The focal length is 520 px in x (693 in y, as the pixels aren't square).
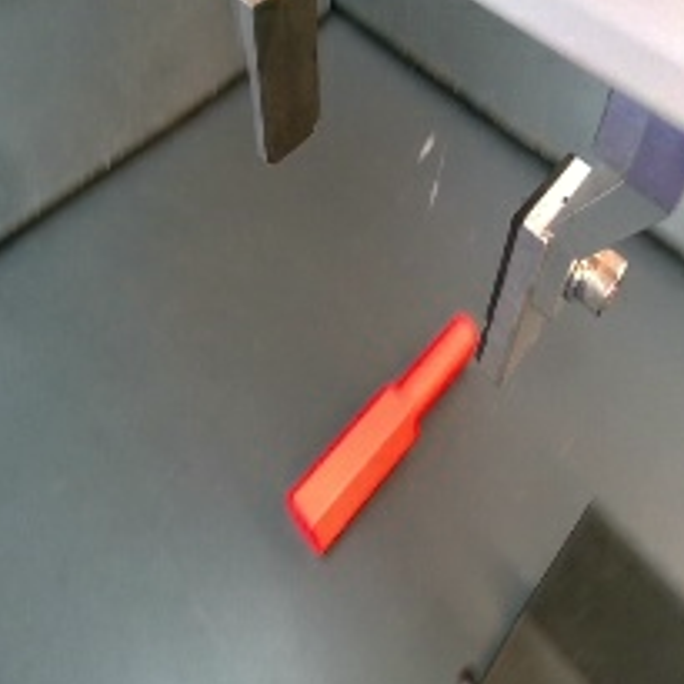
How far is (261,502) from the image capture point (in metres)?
0.216

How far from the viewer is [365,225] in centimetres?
28.6

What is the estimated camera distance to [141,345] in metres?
0.250

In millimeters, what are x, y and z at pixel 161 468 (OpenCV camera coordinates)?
(-76, 40, 222)

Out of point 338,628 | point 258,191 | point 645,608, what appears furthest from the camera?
point 258,191

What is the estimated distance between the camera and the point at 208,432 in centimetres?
23.0

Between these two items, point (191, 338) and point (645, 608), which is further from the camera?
point (191, 338)

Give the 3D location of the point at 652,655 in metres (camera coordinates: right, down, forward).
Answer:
(0.101, 0.077, 0.168)

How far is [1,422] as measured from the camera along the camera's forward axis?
0.232 m

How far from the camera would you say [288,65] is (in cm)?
15.8

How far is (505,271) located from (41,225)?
26.3 centimetres

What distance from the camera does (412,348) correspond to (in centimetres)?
25.0

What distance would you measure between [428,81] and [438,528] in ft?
0.753

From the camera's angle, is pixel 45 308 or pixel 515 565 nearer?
pixel 515 565

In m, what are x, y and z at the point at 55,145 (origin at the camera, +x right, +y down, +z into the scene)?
(-0.155, -0.080, 0.281)

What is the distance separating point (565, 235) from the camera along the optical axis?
0.104 metres

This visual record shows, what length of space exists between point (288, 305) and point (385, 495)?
8.8cm

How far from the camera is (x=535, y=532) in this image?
0.692 feet

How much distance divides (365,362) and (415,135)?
0.131 meters

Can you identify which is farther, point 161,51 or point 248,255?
point 161,51

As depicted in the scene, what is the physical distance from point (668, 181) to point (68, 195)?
0.298 meters

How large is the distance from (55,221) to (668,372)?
0.321 metres

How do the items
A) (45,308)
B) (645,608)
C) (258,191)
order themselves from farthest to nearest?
1. (258,191)
2. (45,308)
3. (645,608)
